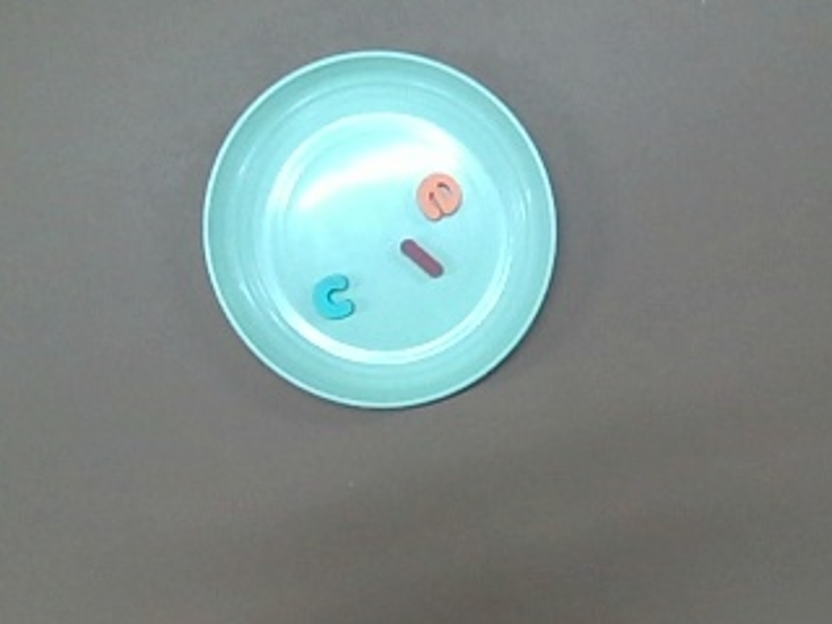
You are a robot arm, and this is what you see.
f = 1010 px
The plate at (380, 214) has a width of 197 mm.
